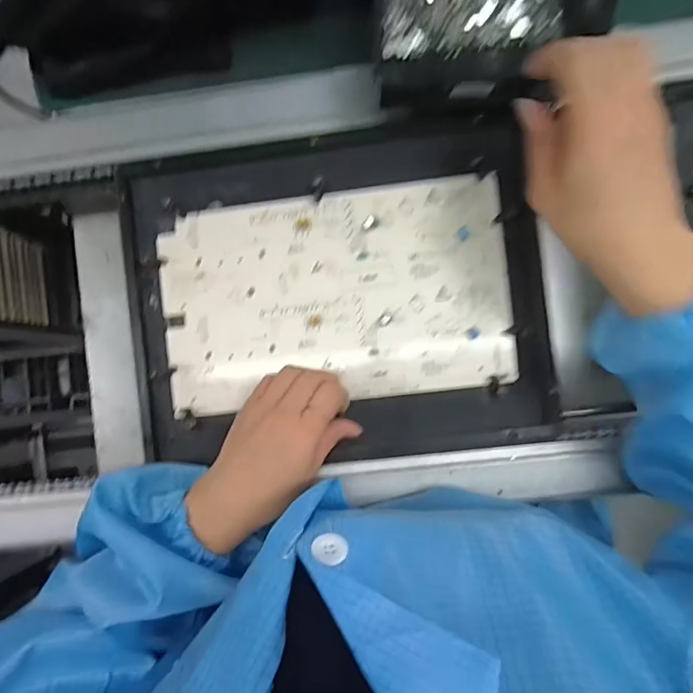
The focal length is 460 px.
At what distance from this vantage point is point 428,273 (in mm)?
395

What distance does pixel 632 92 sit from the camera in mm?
266

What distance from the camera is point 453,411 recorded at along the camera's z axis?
1.281 ft

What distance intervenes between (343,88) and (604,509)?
499mm

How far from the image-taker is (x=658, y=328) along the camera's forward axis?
0.274 m

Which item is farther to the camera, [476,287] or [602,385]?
[602,385]

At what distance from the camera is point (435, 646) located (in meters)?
0.190

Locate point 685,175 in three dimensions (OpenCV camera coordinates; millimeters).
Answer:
(271, -136, 388)

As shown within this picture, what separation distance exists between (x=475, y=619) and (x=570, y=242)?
21.9cm

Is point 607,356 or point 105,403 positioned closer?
point 607,356

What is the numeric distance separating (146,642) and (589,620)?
275mm

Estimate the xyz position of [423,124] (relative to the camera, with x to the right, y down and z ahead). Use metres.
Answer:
(0.064, -0.185, 0.405)

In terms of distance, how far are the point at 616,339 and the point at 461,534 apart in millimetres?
157

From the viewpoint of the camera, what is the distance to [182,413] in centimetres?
39.9

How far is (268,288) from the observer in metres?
0.402

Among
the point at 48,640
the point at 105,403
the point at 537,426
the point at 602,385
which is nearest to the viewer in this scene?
the point at 48,640

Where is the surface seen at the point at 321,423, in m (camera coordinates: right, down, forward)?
(-0.018, 0.055, 0.329)

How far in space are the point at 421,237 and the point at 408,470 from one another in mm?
194

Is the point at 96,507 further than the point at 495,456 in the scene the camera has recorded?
No

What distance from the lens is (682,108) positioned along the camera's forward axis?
1.268 ft

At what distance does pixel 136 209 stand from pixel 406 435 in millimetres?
300

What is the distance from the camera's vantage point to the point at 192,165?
1.343ft

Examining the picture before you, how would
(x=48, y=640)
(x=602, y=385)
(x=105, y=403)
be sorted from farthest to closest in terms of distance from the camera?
(x=105, y=403) > (x=602, y=385) > (x=48, y=640)
